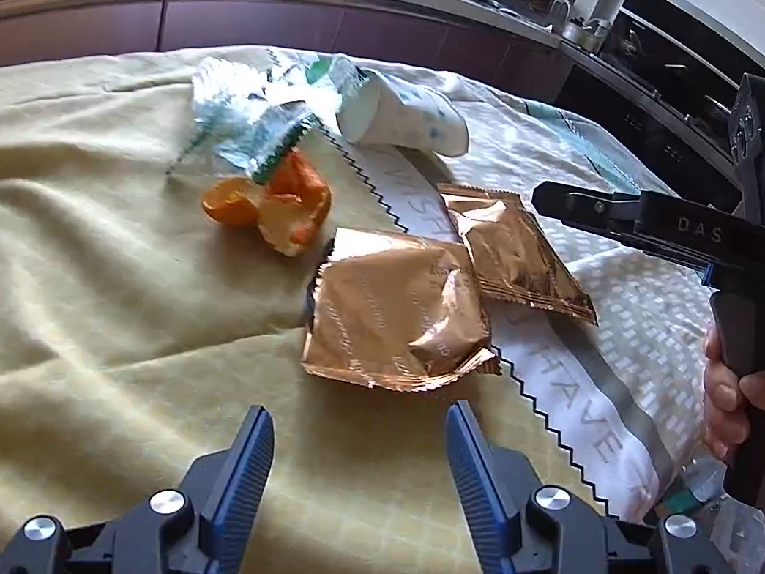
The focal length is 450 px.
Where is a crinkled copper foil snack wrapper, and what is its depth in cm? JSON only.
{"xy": [400, 317], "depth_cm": 17.6}
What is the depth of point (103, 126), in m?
0.227
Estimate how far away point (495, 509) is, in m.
0.079
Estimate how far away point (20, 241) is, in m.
0.156
